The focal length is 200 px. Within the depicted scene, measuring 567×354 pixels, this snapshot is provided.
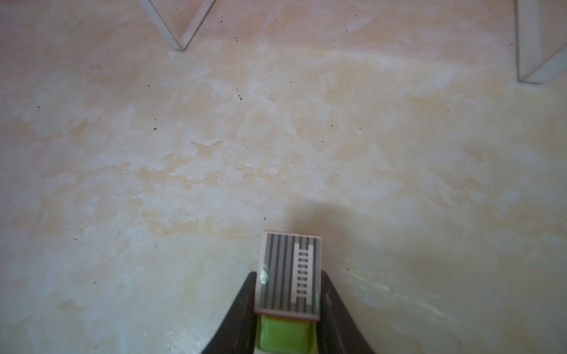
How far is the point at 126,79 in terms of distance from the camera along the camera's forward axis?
0.663 ft

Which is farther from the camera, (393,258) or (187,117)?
(187,117)

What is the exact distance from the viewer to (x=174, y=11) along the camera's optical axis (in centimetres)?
23.0

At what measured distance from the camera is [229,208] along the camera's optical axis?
0.134 m

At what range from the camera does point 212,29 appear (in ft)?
0.676

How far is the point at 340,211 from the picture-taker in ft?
0.399

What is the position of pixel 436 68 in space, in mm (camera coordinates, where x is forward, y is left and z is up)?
(144, -109, 68)

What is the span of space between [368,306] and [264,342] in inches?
2.24

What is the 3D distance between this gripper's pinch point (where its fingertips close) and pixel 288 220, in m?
0.037

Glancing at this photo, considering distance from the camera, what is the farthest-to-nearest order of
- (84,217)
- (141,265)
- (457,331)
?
(84,217)
(141,265)
(457,331)

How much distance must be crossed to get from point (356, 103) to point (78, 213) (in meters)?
0.228

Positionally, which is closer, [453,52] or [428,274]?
[428,274]

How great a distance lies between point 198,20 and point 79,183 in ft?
0.606

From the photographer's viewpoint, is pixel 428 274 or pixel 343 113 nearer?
pixel 428 274

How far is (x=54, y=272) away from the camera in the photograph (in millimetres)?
141

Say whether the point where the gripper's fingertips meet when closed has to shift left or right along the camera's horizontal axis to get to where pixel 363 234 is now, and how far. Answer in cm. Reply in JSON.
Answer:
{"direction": "right", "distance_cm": 4.6}

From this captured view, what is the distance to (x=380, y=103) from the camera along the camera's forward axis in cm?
14.2

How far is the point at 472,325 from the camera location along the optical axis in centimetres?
9.3

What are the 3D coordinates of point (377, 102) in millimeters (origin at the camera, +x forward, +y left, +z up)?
(143, -66, 45)

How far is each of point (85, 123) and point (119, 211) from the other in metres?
0.106

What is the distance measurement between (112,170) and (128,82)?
92 mm

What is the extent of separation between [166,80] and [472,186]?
25.2 cm

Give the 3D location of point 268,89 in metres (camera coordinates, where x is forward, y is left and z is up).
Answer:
(0.165, 0.015, 0.061)

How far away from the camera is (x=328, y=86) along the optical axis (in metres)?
0.155

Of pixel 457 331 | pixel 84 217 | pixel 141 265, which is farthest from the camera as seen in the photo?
pixel 84 217

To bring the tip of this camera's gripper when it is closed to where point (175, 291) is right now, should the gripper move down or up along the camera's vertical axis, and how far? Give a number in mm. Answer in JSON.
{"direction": "down", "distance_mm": 21}

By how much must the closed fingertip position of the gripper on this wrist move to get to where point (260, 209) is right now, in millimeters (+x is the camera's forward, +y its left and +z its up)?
(36, 16, 25)
